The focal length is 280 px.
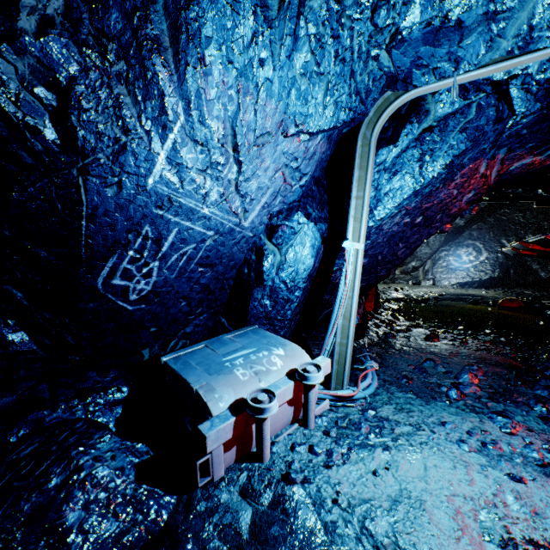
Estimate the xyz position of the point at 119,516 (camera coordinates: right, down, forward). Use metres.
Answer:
(-1.06, 1.65, 1.87)

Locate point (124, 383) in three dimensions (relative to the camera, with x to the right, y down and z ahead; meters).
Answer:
(-1.60, 1.16, 2.92)

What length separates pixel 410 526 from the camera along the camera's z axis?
73.0 inches

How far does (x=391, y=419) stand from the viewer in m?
3.05

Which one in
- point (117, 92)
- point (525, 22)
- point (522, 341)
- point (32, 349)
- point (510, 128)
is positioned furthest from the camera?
point (522, 341)

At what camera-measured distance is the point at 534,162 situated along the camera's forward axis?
367 cm

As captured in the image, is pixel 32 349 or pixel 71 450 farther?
pixel 32 349

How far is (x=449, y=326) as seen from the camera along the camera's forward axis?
7898mm

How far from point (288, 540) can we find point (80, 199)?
2.88 meters

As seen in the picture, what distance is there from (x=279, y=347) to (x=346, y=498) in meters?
1.51

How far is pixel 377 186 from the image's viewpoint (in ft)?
11.5

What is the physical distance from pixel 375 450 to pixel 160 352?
2709 mm

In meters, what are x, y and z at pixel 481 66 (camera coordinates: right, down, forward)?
(2.03, -2.05, 2.70)

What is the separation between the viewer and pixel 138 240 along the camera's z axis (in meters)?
2.66

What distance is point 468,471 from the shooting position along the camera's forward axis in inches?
91.5

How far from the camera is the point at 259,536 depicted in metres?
1.83

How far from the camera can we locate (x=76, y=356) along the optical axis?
3.09 metres

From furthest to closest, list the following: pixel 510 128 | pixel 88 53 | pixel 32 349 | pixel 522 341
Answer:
pixel 522 341 → pixel 510 128 → pixel 32 349 → pixel 88 53

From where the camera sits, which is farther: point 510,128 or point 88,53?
point 510,128

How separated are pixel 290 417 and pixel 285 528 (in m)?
1.05

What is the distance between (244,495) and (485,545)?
1.64 m

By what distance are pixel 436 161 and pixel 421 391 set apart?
2939 mm

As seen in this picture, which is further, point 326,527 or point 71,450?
point 71,450
